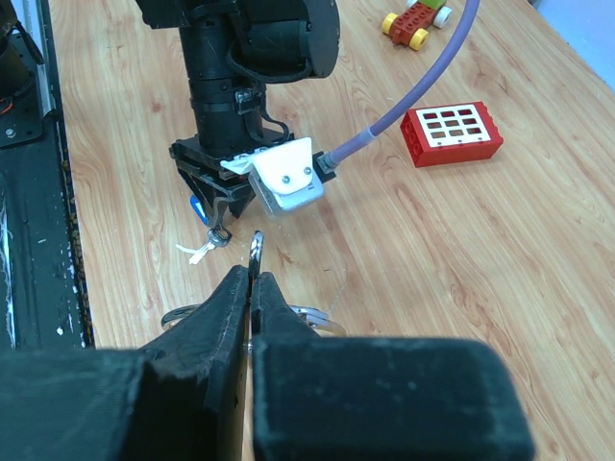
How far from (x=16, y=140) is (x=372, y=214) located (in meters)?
0.431

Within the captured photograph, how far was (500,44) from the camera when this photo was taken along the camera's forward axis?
61.9 centimetres

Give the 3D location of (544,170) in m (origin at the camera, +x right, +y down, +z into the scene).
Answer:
(0.283, -0.072, 0.521)

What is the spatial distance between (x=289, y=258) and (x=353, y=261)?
2.64 inches

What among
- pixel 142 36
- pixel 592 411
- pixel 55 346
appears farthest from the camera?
pixel 142 36

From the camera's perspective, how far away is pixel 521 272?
1.495 feet

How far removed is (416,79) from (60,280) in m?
0.507

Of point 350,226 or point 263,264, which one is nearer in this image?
point 263,264

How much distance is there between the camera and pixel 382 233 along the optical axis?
1.513ft

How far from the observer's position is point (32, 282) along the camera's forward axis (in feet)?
1.298

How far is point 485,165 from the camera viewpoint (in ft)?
1.693

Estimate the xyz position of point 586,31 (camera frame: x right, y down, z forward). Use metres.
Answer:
(0.398, -0.286, 0.625)

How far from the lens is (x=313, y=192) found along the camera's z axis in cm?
29.2

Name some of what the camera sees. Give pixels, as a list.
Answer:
- keyring (182, 312)

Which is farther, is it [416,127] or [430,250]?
[416,127]

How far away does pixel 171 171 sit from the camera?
47.1 cm

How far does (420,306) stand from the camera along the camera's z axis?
1.403 ft

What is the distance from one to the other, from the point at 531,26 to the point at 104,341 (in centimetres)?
72.0
